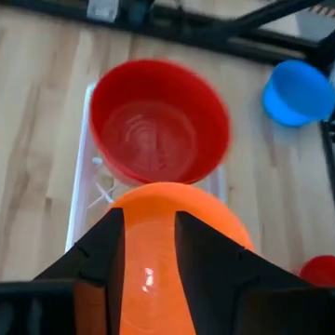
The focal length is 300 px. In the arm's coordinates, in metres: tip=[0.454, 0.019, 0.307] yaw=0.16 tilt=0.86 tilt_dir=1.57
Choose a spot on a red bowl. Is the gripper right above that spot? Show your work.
Red bowl: at (157, 121)
Going straight down, the gripper lands at: (90, 299)
Offset right in the image ≈ 0.044 m
Offset up in the image ≈ 0.147 m
Image right, in the arm's axes = (cos(yaw), sin(yaw)) = (cos(0.16), sin(0.16)) = (0.987, 0.159)
Image up, in the arm's axes = (-sin(yaw), cos(yaw)) = (-0.159, 0.987)
Move = offset right × image right + offset up × image up = 0.044 × (0.987, 0.159) + 0.147 × (-0.159, 0.987) = (0.020, 0.152) m
New position = tip + move = (0.454, 0.019) + (0.020, 0.152) = (0.474, 0.171) m
Distance to move = √(0.020² + 0.152²) = 0.153 m
Lined up (within 0.02 m)? 0.153 ≥ 0.02, so no
